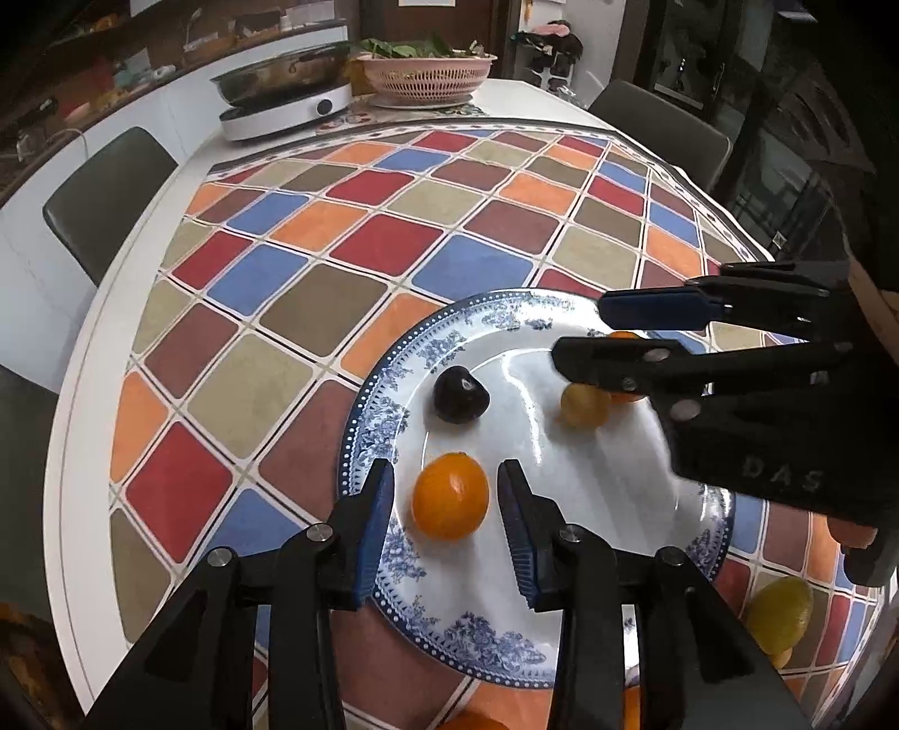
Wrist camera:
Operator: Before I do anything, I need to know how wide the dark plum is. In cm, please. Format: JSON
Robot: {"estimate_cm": 2.7}
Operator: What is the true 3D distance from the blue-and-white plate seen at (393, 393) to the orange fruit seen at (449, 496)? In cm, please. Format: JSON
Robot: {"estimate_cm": 6.7}
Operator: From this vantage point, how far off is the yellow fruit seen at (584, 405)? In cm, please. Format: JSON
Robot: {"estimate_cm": 15.8}
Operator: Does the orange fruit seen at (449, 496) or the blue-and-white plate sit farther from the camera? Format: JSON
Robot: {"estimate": "blue-and-white plate"}
